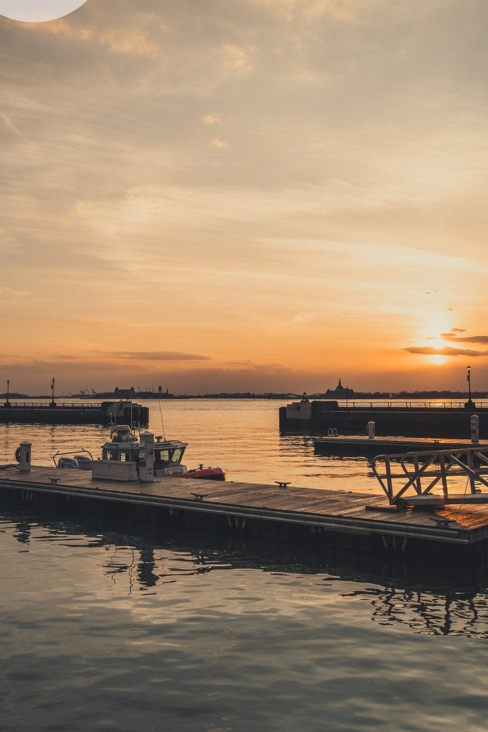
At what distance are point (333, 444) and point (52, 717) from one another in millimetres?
54437

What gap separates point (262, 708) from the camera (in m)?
12.2

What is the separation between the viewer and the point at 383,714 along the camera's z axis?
12.0 m

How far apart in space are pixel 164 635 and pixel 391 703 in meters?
5.51

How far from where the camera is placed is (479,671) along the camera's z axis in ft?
45.7

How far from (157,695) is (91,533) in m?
16.5

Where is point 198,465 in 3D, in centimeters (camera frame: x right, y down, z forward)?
(-354, 783, 5577)

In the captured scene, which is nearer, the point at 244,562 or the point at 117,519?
the point at 244,562

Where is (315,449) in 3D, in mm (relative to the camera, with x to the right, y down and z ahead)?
(6607, 7842, 66325)

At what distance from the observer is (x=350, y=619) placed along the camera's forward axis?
17155 millimetres

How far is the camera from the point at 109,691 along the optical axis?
12.9 meters

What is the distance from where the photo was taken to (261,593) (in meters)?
19.5

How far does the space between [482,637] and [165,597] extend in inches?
313

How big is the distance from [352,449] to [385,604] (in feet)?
154

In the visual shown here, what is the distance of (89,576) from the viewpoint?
70.2 feet

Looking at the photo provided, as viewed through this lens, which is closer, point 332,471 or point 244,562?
point 244,562

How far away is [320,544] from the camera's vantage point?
24.5 m

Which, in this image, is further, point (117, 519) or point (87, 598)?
point (117, 519)

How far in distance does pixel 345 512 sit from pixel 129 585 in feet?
27.8

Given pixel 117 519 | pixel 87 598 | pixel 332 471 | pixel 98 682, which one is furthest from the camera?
pixel 332 471

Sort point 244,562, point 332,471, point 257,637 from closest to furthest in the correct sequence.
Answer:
1. point 257,637
2. point 244,562
3. point 332,471

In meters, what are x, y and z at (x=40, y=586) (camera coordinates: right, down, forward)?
(-5.68, 6.16, 20.07)

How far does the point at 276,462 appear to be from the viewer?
2252 inches
